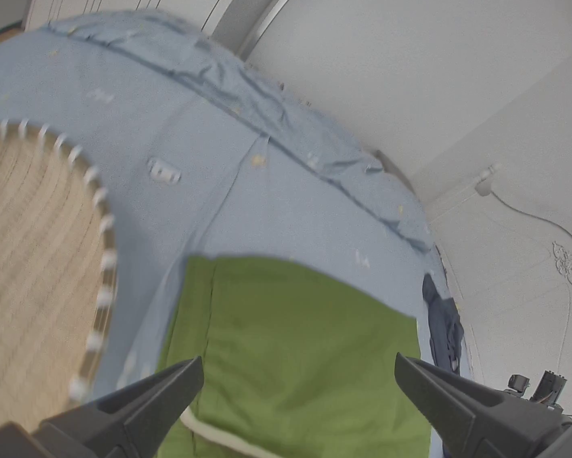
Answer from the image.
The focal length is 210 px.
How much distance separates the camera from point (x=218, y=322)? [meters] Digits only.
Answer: 0.173
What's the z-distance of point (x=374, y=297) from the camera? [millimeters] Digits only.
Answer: 373
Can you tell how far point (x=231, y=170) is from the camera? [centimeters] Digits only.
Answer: 34.3
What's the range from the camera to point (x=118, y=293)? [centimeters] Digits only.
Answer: 15.3
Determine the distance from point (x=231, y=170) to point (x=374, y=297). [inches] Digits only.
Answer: 13.8
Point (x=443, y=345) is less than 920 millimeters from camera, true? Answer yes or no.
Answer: yes
